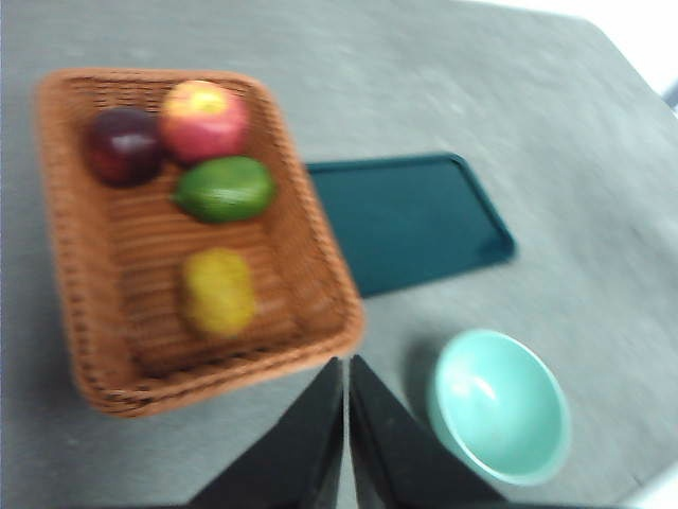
> camera frame is x right, y down, z forward. where is the red apple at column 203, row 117, in inches?
(-4.7, -4.5, 15.7)
